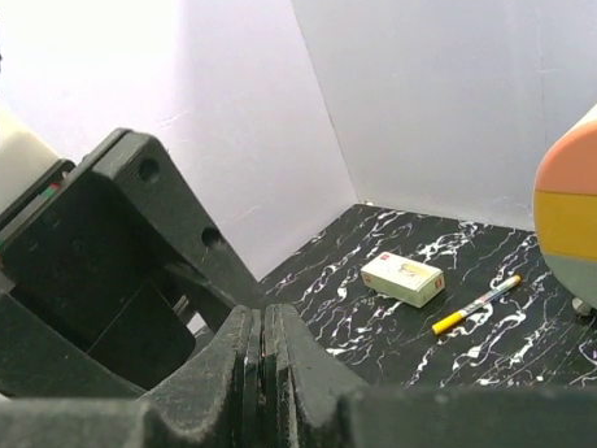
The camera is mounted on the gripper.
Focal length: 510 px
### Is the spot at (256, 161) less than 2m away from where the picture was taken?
yes

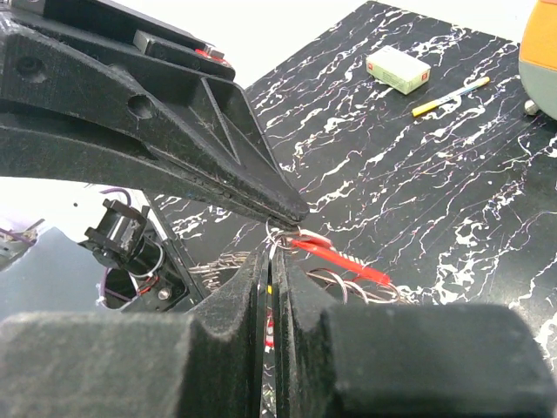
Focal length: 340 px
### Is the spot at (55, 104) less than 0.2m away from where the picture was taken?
yes

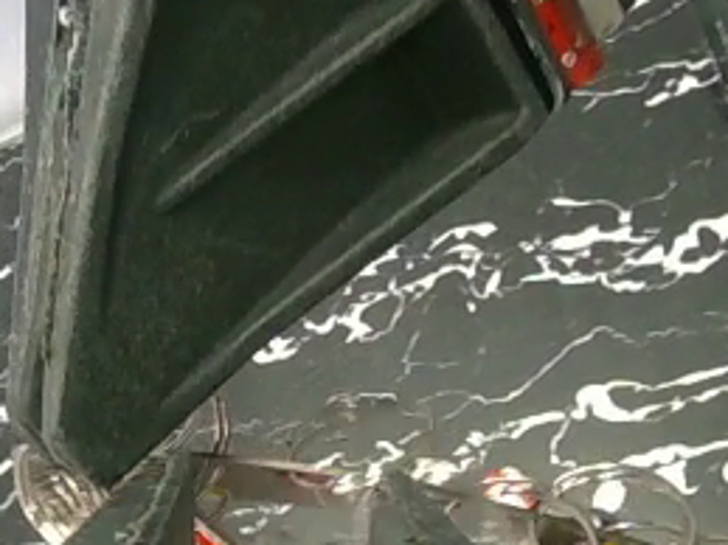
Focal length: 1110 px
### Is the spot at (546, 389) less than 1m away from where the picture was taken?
yes

